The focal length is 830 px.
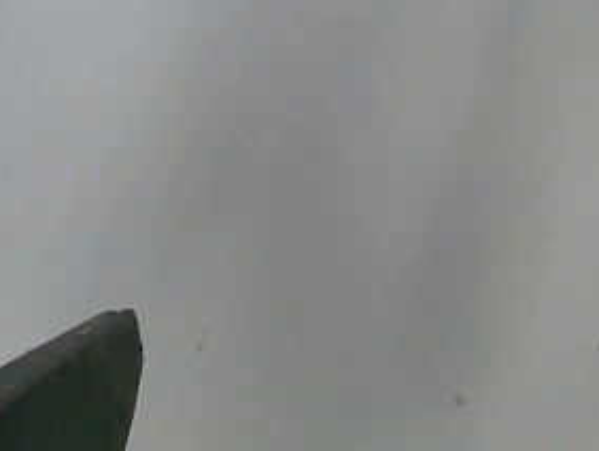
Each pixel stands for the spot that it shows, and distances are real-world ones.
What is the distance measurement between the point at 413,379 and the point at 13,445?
22.5 centimetres

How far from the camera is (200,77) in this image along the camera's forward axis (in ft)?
1.189

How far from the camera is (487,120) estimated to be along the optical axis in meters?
0.331

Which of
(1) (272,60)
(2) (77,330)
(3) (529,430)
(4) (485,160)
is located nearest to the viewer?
(2) (77,330)

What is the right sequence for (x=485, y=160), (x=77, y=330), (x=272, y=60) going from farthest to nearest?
(x=272, y=60), (x=485, y=160), (x=77, y=330)

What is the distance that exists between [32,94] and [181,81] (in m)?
0.068

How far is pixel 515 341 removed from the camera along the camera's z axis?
0.310 m

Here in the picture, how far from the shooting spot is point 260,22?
362mm

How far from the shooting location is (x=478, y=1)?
1.127 ft

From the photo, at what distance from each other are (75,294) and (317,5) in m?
0.157

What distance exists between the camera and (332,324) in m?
0.326

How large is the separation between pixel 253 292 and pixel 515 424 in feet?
0.371

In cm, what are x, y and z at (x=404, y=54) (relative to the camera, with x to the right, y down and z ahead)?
(4.4, -7.2, 34.5)

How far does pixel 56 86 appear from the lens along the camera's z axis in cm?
37.6

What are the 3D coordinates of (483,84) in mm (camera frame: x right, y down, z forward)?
(75, -58, 335)

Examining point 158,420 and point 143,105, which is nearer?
point 158,420

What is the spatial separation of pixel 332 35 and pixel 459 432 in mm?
170

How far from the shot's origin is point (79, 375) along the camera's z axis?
0.413ft

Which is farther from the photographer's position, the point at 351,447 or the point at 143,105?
the point at 143,105

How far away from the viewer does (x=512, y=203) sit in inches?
12.65

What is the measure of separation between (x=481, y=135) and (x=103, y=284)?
0.542ft

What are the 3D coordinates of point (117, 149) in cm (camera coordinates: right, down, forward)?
(-7.6, -3.3, 36.3)

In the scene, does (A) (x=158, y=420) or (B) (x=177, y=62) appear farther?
(B) (x=177, y=62)
